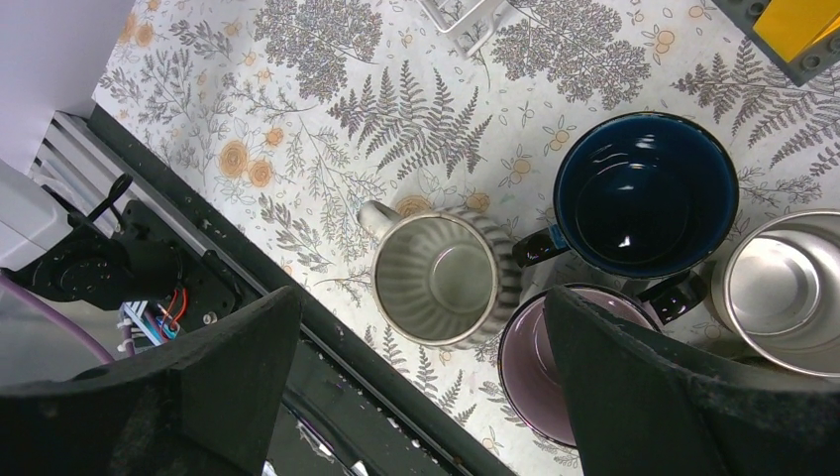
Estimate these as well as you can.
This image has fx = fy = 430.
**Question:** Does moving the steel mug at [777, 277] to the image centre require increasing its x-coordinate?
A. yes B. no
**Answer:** B

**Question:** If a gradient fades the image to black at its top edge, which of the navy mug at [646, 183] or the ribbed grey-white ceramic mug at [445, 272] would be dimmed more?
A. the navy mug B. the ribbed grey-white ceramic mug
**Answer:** A

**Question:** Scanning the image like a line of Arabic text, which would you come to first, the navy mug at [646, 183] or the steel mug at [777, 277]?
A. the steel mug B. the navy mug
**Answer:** A

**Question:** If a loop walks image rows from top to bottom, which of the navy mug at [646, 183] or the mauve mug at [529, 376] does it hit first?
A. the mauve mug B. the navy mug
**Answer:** B

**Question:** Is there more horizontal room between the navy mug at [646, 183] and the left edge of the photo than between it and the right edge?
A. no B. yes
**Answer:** B

